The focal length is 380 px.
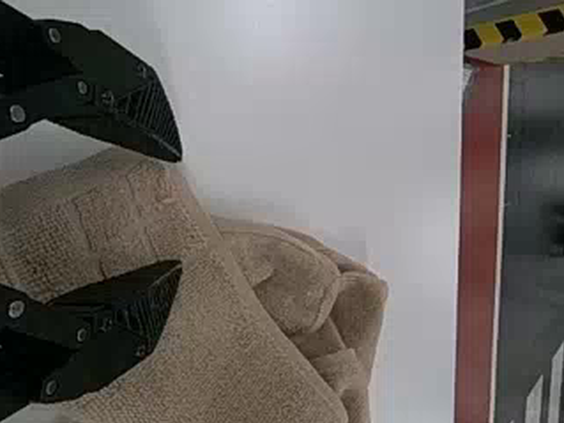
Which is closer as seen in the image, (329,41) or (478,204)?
(329,41)

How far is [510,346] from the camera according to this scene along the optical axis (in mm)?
3159

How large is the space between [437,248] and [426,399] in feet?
0.651

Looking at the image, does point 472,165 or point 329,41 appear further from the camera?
point 472,165

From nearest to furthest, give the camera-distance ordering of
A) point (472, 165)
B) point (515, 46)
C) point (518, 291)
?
point (515, 46)
point (472, 165)
point (518, 291)

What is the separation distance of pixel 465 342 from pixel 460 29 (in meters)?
2.567

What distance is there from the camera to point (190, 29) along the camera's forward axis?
0.829ft

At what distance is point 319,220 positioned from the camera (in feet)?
1.081

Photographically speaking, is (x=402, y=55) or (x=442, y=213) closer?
(x=402, y=55)

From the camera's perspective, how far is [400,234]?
15.94 inches

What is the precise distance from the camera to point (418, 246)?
1.404 feet

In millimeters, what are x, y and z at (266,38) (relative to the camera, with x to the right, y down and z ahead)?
(-11, -129, 286)

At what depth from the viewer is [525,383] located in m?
3.596

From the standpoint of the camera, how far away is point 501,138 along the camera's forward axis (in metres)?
2.583

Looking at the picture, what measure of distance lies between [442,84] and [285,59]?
223 mm

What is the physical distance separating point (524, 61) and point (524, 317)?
2.339 m

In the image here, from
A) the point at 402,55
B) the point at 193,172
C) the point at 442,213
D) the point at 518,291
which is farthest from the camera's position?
the point at 518,291

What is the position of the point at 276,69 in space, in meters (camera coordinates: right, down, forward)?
(-0.003, -0.109, 0.294)

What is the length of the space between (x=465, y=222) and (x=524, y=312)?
5.656ft

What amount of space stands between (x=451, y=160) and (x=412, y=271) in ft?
0.482

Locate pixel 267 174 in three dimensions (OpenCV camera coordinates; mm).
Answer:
(-10, -29, 297)

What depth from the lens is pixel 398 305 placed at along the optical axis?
41.3 centimetres

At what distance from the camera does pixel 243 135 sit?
28.3 cm
